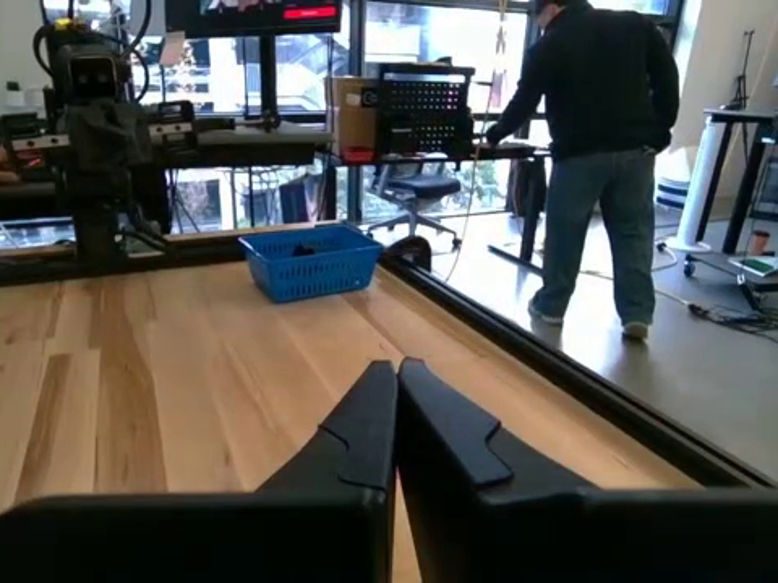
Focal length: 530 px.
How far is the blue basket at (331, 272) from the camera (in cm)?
63.5
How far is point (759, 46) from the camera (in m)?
4.301
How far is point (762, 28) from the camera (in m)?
4.248
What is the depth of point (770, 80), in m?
4.404
